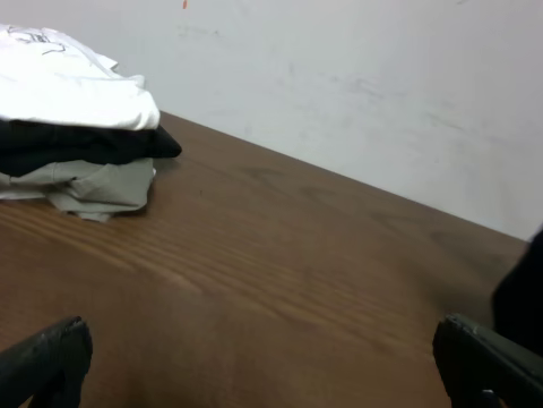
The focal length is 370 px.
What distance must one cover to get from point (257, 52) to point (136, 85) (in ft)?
0.811

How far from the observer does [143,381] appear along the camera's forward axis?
0.780ft

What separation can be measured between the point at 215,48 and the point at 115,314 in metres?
0.422

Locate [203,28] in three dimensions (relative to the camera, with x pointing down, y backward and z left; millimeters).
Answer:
(-257, -538, 101)

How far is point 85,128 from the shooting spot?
30.6 cm

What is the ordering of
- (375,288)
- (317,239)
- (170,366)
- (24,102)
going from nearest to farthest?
(170,366)
(24,102)
(375,288)
(317,239)

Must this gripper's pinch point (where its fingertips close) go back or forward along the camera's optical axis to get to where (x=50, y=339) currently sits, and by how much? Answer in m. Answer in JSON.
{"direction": "back", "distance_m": 0.018}

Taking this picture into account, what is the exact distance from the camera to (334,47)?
530 mm

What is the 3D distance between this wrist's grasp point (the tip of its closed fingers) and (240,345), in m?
0.207

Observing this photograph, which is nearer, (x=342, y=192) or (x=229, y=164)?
(x=229, y=164)

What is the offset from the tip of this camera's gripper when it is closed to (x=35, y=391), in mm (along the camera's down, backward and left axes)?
(4, 23, 45)

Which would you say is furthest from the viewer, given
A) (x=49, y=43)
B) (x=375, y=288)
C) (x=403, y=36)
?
(x=403, y=36)

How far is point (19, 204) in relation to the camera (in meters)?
0.328

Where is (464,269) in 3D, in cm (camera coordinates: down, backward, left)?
(8.8, -50.0, -26.2)

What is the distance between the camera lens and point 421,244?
52.1cm

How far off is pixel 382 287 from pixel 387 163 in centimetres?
26.3

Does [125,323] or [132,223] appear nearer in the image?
[125,323]

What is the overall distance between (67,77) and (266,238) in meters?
0.246

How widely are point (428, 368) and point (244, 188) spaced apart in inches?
11.36

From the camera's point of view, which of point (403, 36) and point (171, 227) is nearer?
point (171, 227)

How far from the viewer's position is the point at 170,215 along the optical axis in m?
0.387

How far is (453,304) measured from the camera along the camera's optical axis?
427mm

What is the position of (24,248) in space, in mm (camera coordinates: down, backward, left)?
(36, -291, 200)

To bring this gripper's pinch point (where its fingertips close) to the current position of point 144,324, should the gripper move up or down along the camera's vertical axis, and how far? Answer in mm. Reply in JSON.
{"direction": "down", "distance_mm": 56}

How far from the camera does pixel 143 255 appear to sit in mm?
329

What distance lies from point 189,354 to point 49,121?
0.208 meters

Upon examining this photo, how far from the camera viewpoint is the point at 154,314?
0.283 metres
